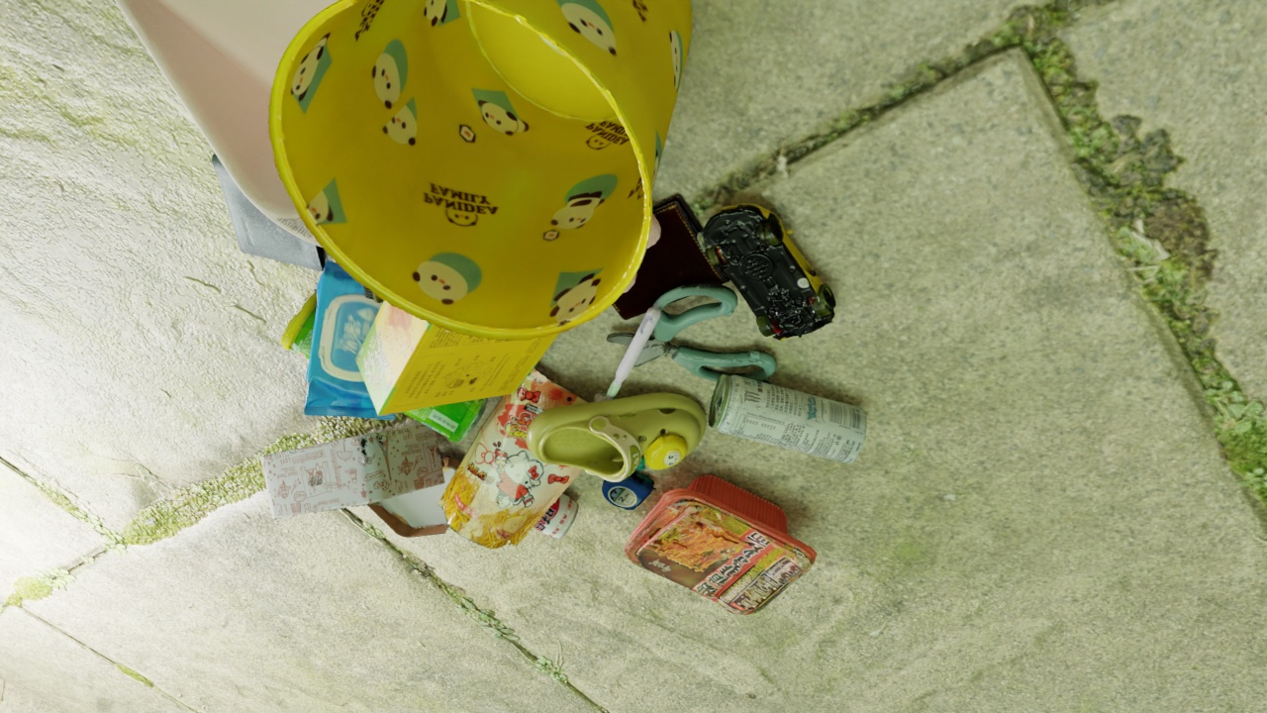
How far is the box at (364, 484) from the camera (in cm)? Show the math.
Edge pixels: (268, 496), (443, 474)
Physical span across the line of sight ≈ 21.7 cm
Apparent span = √((443 - 268)² + (496 - 474)²) = 176 px
Focal length ≈ 910 px
Distance = focal length × physical span / apparent span = 910 × 21.7 / 176 = 112.2 cm
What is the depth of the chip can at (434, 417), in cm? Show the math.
Edge pixels: (301, 309), (482, 410)
Physical span across the line of sight ≈ 22.5 cm
Apparent span = √((482 - 301)² + (410 - 309)²) = 207 px
Distance = focal length × physical span / apparent span = 910 × 22.5 / 207 = 98.9 cm
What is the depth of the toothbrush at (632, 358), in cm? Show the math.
Edge pixels: (658, 307), (604, 400)
Physical span across the line of sight ≈ 10.6 cm
Apparent span = √((658 - 604)² + (400 - 307)²) = 108 px
Distance = focal length × physical span / apparent span = 910 × 10.6 / 108 = 89.3 cm
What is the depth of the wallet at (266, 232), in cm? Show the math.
Edge pixels: (211, 160), (325, 262)
Physical span across the line of sight ≈ 15.2 cm
Apparent span = √((325 - 211)² + (262 - 160)²) = 153 px
Distance = focal length × physical span / apparent span = 910 × 15.2 / 153 = 90.4 cm
